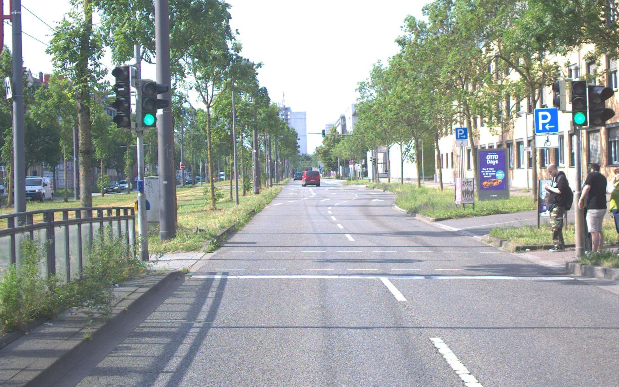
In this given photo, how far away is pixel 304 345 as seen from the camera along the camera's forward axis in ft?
33.1

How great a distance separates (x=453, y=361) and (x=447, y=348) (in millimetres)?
737

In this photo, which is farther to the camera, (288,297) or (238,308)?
(288,297)

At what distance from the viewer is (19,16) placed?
431 inches

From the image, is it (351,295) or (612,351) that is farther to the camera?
(351,295)

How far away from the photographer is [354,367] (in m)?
8.89

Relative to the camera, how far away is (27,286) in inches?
375

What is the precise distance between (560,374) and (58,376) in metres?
3.82

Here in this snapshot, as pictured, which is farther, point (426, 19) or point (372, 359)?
point (426, 19)

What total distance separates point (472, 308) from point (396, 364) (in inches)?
156

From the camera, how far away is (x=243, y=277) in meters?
16.7

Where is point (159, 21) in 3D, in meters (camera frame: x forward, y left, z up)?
(27.53, 3.70, 4.17)

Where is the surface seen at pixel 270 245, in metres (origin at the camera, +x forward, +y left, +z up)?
(24.04, 0.80, -1.22)

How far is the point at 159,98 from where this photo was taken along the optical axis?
19.3m

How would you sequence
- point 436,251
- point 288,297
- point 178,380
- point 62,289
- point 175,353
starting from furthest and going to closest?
point 436,251 > point 288,297 > point 62,289 > point 175,353 > point 178,380

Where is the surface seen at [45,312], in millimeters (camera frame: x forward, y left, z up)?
(9892, 2343, -1095)

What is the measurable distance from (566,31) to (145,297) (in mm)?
17618

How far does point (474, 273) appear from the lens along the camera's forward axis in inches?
692

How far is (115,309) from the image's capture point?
10385mm

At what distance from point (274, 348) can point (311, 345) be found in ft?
1.22

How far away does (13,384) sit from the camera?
741 cm

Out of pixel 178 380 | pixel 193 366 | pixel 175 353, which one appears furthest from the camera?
pixel 175 353

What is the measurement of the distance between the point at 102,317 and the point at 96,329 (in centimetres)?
63
